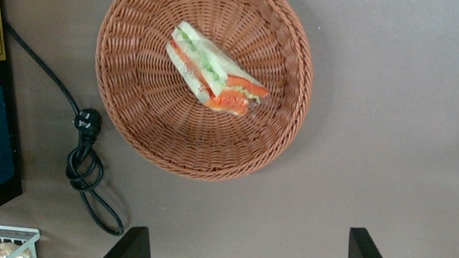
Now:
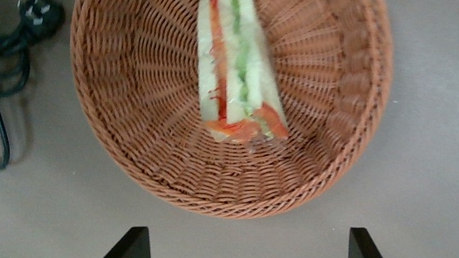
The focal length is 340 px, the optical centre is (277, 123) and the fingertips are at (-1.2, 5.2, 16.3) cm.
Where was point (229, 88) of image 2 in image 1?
[207, 79]
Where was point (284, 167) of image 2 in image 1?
[281, 113]
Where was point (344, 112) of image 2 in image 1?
[290, 55]
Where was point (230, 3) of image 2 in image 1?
[182, 37]
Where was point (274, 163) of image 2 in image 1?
[274, 115]
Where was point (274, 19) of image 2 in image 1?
[214, 30]
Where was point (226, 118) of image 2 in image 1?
[215, 95]
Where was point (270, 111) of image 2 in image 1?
[236, 78]
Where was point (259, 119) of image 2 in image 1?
[234, 86]
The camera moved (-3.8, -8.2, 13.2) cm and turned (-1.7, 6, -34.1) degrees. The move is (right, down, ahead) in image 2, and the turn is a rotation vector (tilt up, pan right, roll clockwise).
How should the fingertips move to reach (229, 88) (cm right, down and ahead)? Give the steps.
In image 1: (207, 79)
Lens distortion: small
Corrected for the turn = (207, 79) rotated by (1.7, -6, 34.1) degrees = (212, 25)
Parallax in y = 25 − 88 = -63 px
Pixels from centre = 25 − 123 = -98 px
Depth = (focal length × move down − pixels from centre × move ahead) / parallax = (340 × (-8.2) − (-98) × 13.2) / (-63) = (-2788 − (-1293.6)) / (-63) = -1494.4 / (-63) = 23.7 cm
Right of the camera = (x − centre x) × depth / focal length = (229 − 277) × 23.7 / 340 = -3.3 cm
Down from the camera = (y − centre y) × depth / focal length = (88 − 123) × 23.7 / 340 = -2.4 cm
Offset = (right, down, depth) − fingertips = (-3.3, -2.4, 23.7) − (-1.2, 5.2, 16.3) = (-2.1, -7.6, 7.4) cm
Between the fingers? no
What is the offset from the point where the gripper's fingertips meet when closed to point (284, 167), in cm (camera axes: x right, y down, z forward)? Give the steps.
In image 1: (281, 113)
Lens distortion: small
Corrected for the turn = (281, 113) rotated by (1.7, -6, 34.1) degrees = (255, 97)
Parallax in y = 97 − 167 = -70 px
Pixels from centre = 97 − 123 = -26 px
Depth = (focal length × move down − pixels from centre × move ahead) / parallax = (340 × (-8.2) − (-26) × 13.2) / (-70) = (-2788 − (-343.2)) / (-70) = -2444.8 / (-70) = 34.9 cm
Right of the camera = (x − centre x) × depth / focal length = (284 − 277) × 34.9 / 340 = 0.7 cm
Down from the camera = (y − centre y) × depth / focal length = (167 − 123) × 34.9 / 340 = 4.5 cm
Offset = (right, down, depth) − fingertips = (0.7, 4.5, 34.9) − (-1.2, 5.2, 16.3) = (1.9, -0.7, 18.6) cm
Between the fingers? no
